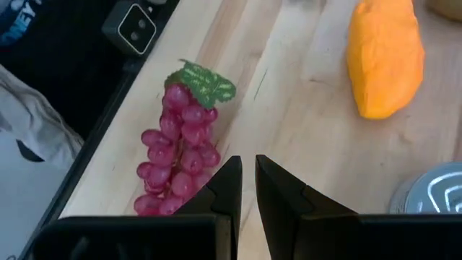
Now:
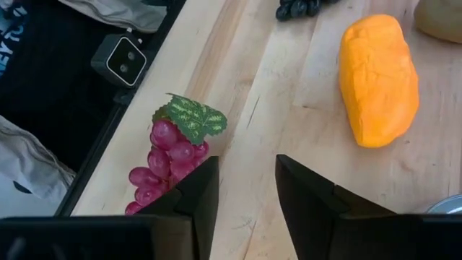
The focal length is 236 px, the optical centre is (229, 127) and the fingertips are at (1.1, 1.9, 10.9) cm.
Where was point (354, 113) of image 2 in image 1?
[359, 86]
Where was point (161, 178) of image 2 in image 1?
[172, 140]
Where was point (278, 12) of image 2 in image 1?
out of view
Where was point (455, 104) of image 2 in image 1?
[457, 81]
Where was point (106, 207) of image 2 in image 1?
[116, 168]
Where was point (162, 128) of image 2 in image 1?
[175, 92]
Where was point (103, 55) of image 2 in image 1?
[115, 21]
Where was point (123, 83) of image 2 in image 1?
[134, 51]
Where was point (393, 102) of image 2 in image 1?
[398, 77]
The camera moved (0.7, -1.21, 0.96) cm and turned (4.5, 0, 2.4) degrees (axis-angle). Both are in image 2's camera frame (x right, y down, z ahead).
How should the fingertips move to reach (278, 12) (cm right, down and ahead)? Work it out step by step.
In image 1: out of view, so can't triangulate
Depth by eye: about 26.4 cm
Right of the camera = (x - centre x) * depth / focal length = (278 - 229) * 26.4 / 236 = 5.5 cm
Down from the camera = (y - centre y) * depth / focal length = (12 - 127) * 26.4 / 236 = -12.9 cm
Offset = (right, down, depth) - fingertips = (5.5, -12.9, 26.4) - (1.1, 1.9, 10.9) = (4.4, -14.8, 15.5) cm
Between the fingers? no
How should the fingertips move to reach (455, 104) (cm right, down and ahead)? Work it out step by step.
In image 1: (457, 81)
Lens distortion: small
With the camera's turn undone = (457, 81) rotated by (-4.5, 0, -2.4) degrees = (452, 91)
Disparity in y = 91 - 104 = -13 px
Pixels from centre = 91 - 127 = -36 px
Depth = (focal length * move down - pixels from centre * move ahead) / disparity = (236 * (-1.21) - (-36) * 0.96) / (-13) = (-285.56 - (-34.56)) / (-13) = -251 / (-13) = 19.3 cm
Right of the camera: about 18.7 cm
Down from the camera: about -1.9 cm
Offset = (right, down, depth) - fingertips = (18.7, -1.9, 19.3) - (1.1, 1.9, 10.9) = (17.6, -3.8, 8.4) cm
Between the fingers? no
